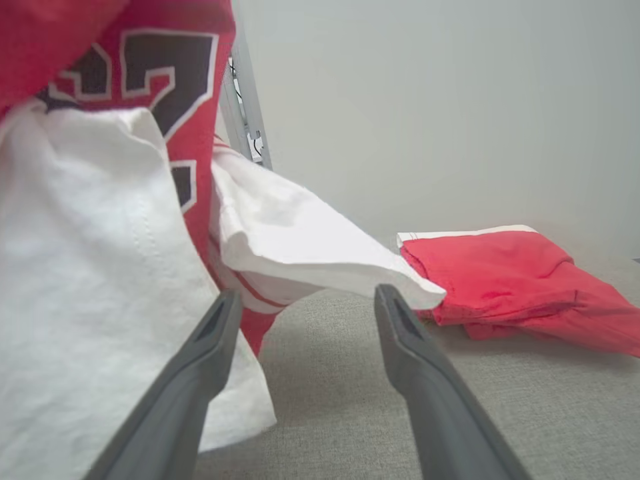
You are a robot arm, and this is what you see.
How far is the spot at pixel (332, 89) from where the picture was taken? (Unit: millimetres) ~635 millimetres
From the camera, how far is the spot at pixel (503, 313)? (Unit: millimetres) ~228 millimetres
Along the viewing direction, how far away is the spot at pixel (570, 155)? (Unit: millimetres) ~676 millimetres
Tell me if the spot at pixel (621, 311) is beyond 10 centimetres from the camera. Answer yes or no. yes
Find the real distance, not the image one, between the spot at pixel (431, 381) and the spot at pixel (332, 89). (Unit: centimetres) ~64.6 centimetres
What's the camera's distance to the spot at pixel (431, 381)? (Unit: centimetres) ~6.9 centimetres
